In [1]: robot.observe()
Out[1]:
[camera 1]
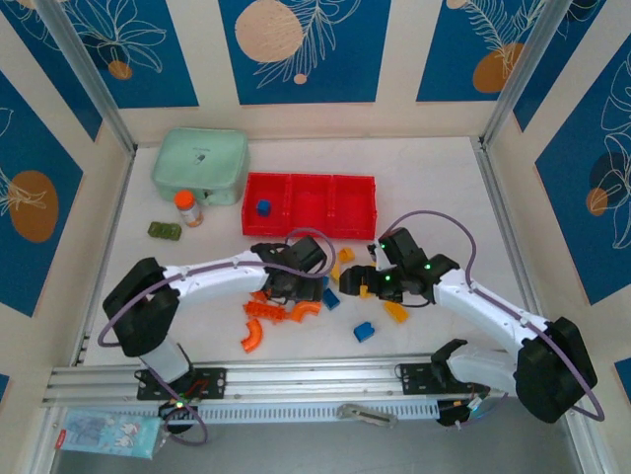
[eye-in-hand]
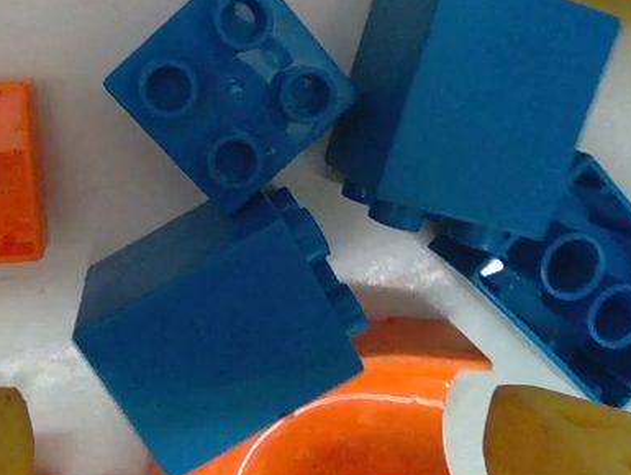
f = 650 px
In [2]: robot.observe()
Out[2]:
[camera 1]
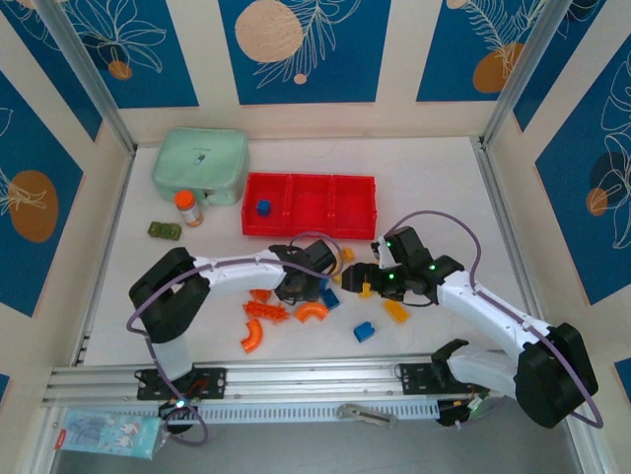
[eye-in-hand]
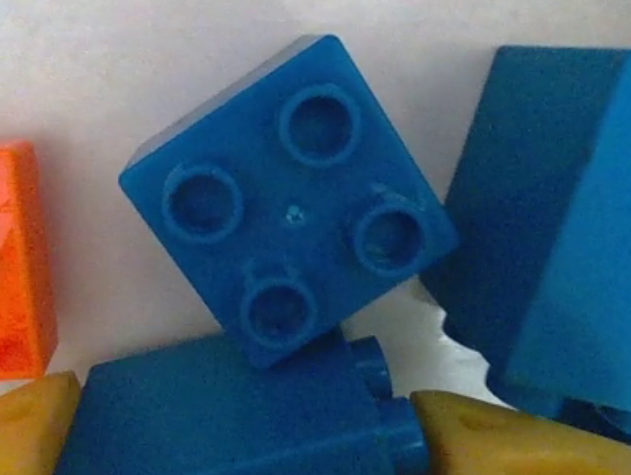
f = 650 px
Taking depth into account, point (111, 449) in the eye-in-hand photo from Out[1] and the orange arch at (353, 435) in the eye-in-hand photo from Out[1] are two inches apart.
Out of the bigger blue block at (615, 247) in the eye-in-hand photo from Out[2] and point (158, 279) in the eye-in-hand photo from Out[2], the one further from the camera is point (158, 279) in the eye-in-hand photo from Out[2].
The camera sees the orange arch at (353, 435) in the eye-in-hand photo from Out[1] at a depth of six inches.
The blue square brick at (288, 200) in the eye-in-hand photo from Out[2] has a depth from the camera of three inches.
